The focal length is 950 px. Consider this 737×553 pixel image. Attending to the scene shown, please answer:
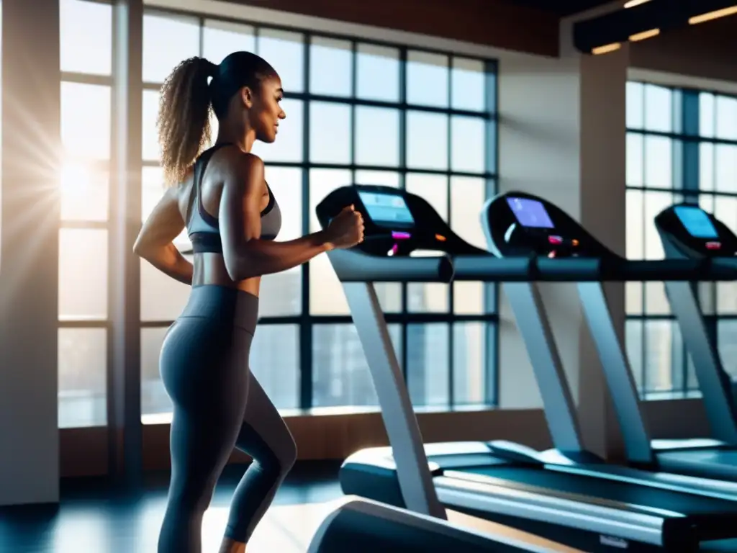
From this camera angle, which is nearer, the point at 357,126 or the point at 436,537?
the point at 436,537

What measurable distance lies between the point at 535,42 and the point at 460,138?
84cm

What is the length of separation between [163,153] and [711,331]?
20.5 ft

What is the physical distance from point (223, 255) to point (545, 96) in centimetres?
502

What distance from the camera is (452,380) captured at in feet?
21.8

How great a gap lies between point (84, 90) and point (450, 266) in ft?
10.6

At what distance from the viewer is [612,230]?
21.4ft

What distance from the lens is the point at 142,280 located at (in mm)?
5656

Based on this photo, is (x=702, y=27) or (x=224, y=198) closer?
(x=224, y=198)

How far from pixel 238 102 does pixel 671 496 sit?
89.9 inches

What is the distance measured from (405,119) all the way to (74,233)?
2.38 m

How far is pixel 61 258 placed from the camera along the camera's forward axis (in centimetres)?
541

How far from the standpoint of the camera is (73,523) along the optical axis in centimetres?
405

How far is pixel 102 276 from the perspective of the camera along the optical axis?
218 inches

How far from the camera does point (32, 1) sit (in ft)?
15.1

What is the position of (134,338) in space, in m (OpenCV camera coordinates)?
(-1.22, 0.32, 4.92)

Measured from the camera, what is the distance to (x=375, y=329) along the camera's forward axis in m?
3.40

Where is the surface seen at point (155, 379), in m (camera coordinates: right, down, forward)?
(-1.29, 0.62, 5.73)

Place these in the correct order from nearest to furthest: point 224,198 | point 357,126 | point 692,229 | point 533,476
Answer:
point 224,198
point 533,476
point 692,229
point 357,126

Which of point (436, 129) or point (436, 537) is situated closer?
point (436, 537)

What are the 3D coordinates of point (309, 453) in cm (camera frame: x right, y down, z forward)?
(-36, 110, 586)

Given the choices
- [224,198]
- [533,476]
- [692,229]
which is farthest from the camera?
[692,229]

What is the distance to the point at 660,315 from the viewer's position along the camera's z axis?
7.32 m
